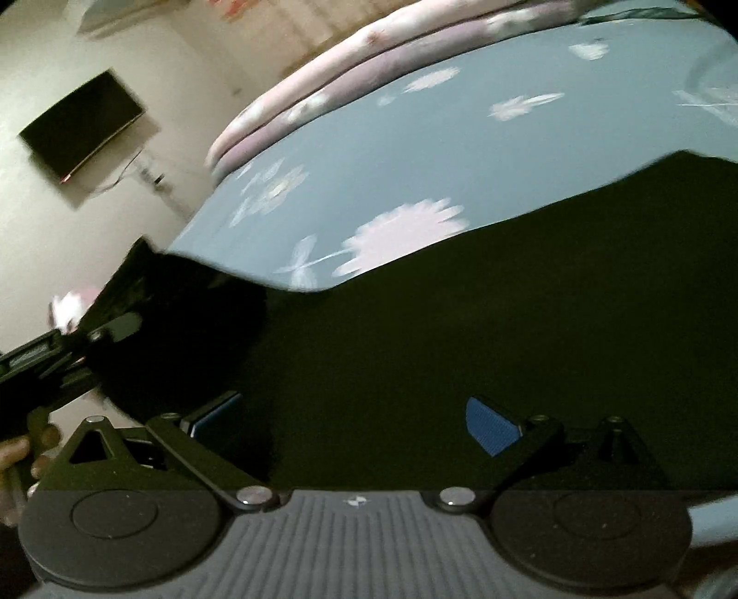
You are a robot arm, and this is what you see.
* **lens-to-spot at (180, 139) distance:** 182 cm
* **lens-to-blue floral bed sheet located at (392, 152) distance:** 53 cm
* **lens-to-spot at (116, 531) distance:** 4 cm
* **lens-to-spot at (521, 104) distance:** 41 cm
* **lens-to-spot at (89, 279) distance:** 136 cm
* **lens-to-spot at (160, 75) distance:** 164 cm
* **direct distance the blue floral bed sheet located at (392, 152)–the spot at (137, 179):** 179 cm
